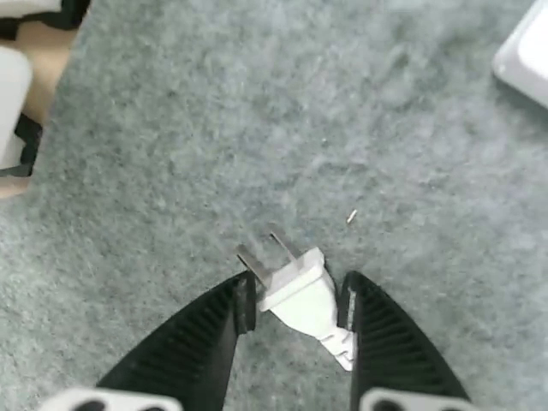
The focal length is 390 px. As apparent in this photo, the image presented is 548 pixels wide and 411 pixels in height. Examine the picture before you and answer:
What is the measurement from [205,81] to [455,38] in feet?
0.218

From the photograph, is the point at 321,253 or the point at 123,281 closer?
the point at 321,253

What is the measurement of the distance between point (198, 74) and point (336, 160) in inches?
1.82

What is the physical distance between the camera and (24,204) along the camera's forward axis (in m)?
0.138

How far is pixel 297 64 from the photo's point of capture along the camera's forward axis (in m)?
0.105

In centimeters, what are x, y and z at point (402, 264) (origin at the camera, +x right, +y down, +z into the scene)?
(3.7, 1.8, 11.8)

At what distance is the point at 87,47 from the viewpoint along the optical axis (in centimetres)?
11.3

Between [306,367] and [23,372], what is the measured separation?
126mm

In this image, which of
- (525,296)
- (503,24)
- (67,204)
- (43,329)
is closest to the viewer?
(503,24)

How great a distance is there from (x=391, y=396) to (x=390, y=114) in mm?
69

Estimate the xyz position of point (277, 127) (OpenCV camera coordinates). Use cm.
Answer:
(-0.1, -2.3, 11.1)

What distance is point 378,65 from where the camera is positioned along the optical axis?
101 mm

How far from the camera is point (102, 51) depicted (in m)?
0.112

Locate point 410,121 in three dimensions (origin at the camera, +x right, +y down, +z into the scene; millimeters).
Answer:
(34, -23, 104)

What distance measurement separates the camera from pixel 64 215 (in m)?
0.136

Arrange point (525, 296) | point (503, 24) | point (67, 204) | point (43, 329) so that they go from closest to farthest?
point (503, 24) < point (525, 296) < point (67, 204) < point (43, 329)

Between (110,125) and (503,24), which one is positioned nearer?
(503,24)

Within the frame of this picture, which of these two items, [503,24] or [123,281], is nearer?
[503,24]

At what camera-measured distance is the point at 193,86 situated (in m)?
0.111

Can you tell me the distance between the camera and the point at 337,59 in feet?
0.336

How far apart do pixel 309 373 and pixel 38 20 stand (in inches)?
5.63

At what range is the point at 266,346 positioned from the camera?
0.138 meters

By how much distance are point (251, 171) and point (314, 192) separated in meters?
0.020
